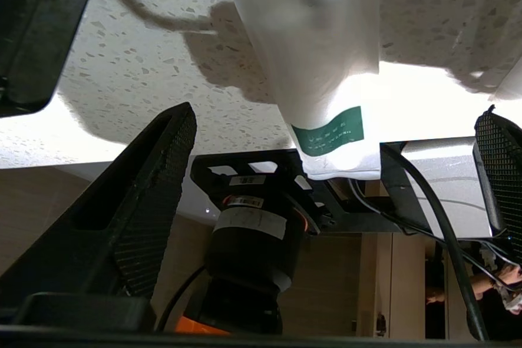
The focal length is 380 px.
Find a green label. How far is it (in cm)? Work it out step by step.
Position in the image: (321, 139)
Edges: (299, 142), (362, 123)
Apparent span = sqrt((362 - 299)^2 + (142 - 123)^2) = 66 px
Physical span: about 2.6 cm
Depth = focal length * physical span / apparent span = 380 * 2.6 / 66 = 15.0 cm
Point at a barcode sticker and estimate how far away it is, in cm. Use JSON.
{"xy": [237, 181], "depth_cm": 36.8}
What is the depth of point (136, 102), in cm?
17.3
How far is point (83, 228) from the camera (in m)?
0.076
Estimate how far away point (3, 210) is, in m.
1.106
